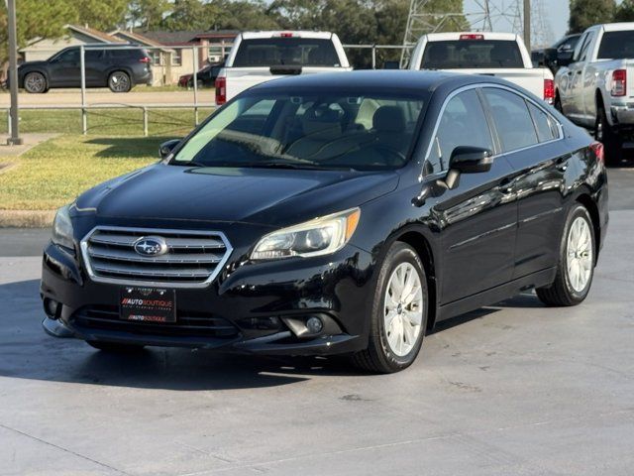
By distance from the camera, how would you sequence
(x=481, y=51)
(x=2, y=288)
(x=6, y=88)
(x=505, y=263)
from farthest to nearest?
(x=6, y=88)
(x=481, y=51)
(x=2, y=288)
(x=505, y=263)

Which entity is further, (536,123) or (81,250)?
(536,123)

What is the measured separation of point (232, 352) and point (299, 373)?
0.64m

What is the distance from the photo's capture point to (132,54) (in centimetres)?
5009

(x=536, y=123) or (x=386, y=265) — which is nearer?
(x=386, y=265)

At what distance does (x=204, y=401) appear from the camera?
23.0ft

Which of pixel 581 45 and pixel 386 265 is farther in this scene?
pixel 581 45

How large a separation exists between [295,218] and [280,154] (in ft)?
3.95

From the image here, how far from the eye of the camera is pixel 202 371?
768 centimetres

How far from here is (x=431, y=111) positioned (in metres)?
8.21

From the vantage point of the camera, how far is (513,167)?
341 inches

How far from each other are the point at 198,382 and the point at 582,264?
3.26 m

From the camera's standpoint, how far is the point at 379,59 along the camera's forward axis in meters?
77.8

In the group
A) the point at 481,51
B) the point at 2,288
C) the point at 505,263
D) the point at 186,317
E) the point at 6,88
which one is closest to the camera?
the point at 186,317

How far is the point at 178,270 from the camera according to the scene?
7.06 metres

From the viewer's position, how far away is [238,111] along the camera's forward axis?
348 inches

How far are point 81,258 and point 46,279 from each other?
1.39 feet

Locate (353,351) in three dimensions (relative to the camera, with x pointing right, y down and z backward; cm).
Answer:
(19, 58, -728)

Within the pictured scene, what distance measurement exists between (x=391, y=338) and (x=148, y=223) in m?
1.42

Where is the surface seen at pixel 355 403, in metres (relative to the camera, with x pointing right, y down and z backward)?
(0.19, 0.81, -6.93)

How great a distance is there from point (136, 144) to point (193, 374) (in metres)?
17.2

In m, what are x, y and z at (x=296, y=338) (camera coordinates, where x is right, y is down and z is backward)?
(-0.10, 0.50, -7.09)

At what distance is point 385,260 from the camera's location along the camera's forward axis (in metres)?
7.32
